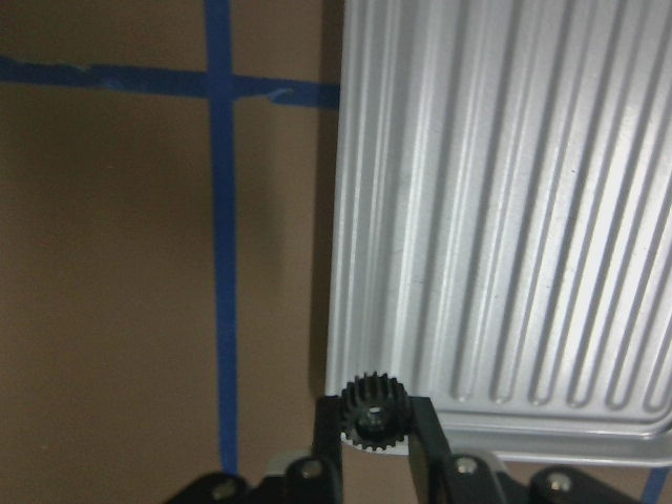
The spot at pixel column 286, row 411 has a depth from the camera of 25.5 centimeters.
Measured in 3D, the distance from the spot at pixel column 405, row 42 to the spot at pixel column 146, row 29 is 10.2 centimeters.
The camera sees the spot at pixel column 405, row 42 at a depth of 19.2 centimeters.
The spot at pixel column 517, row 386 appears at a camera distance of 24.9 centimeters.
